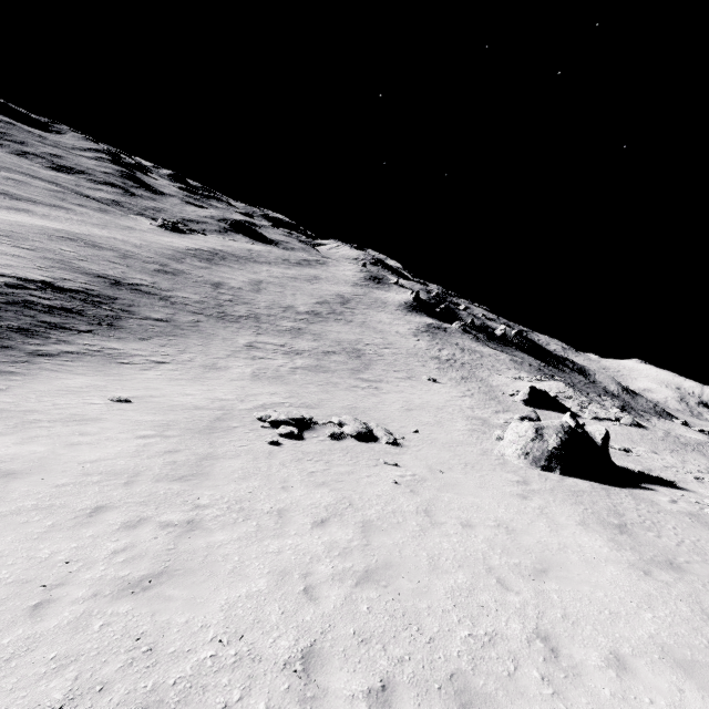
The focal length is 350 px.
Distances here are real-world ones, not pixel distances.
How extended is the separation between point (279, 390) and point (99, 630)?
60.5ft

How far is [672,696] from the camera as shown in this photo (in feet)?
17.8

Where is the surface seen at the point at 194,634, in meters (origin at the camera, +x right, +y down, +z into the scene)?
(-2.43, 4.24, 5.38)

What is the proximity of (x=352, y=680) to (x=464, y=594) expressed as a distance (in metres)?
3.09

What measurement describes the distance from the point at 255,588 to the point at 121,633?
2.05 m

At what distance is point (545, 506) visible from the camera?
12070mm

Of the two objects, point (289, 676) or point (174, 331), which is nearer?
point (289, 676)

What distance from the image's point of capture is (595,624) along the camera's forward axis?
6781mm

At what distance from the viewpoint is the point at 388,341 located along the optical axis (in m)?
55.7

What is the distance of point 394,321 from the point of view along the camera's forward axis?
71.9 metres

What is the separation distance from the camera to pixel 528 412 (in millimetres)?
19484

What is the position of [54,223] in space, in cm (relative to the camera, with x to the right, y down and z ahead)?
(-5101, -2235, 6034)

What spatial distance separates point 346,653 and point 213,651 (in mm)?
1958

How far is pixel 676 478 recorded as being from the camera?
64.8 ft

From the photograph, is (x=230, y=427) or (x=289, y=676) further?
(x=230, y=427)

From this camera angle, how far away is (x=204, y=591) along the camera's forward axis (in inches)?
246

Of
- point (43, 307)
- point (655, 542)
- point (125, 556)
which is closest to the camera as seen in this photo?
point (125, 556)

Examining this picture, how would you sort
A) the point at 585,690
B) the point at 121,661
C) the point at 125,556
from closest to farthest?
the point at 121,661 → the point at 585,690 → the point at 125,556

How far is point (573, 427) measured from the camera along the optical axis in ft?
61.2

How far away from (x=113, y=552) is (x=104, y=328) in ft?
78.2

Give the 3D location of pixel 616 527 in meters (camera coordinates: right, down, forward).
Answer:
(8.27, 5.48, 11.20)

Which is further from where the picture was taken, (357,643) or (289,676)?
(357,643)

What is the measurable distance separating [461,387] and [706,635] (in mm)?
34300
